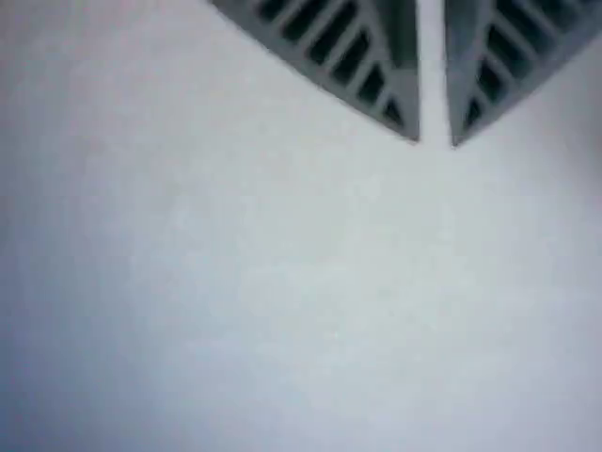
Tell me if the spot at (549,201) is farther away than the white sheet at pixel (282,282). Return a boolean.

true

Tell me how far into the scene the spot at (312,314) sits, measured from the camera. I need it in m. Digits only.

0.174

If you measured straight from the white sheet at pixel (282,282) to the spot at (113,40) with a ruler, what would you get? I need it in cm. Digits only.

14.4

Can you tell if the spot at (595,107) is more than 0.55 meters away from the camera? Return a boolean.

false

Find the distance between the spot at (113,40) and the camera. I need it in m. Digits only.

0.208

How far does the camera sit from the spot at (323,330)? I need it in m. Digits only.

0.172

